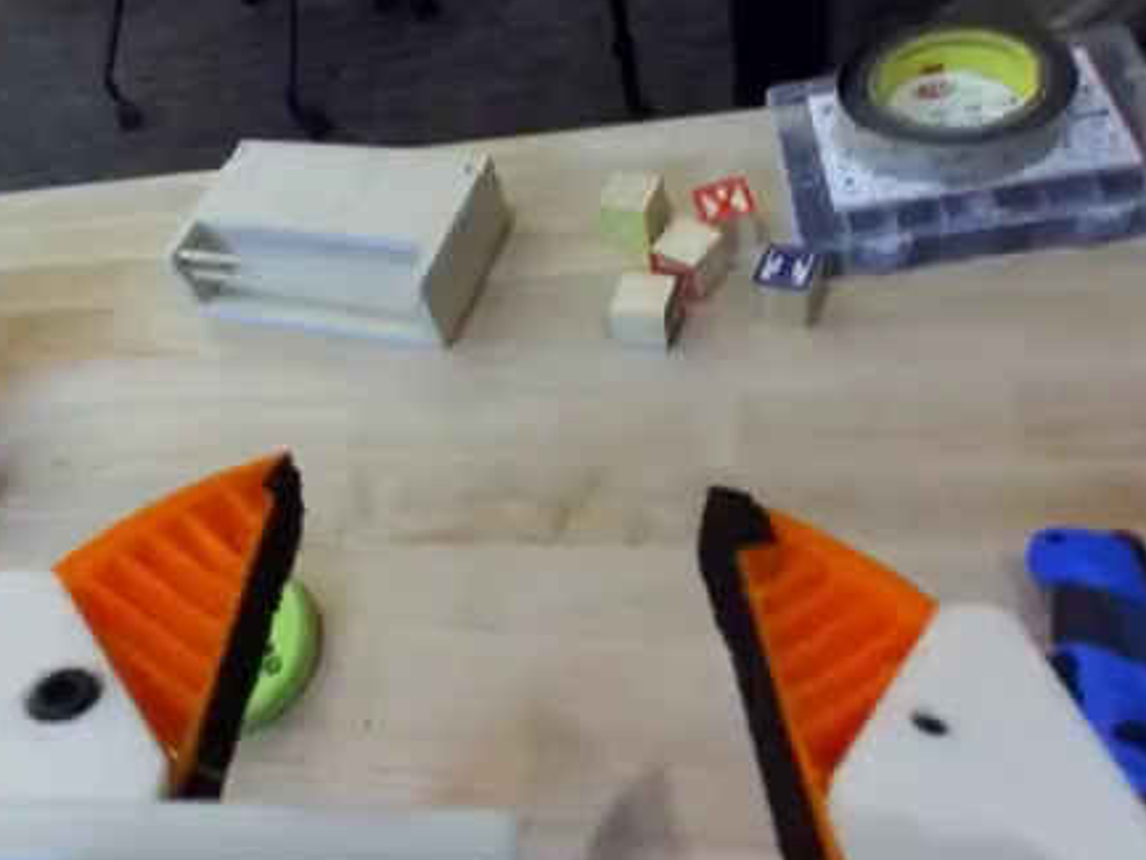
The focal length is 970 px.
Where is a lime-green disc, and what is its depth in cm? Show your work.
Position in the image: (295, 636)
Endpoints: (270, 722), (308, 596)
Size in pixels = √((308 - 270)² + (722 - 596)²) = 132 px
Physical size ≈ 6.1 cm
Depth = focal length × physical size / size in pixels = 970 × 6.1 / 132 = 44.8 cm
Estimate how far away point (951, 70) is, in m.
0.537
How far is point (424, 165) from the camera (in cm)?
58.6
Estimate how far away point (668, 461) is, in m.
0.489
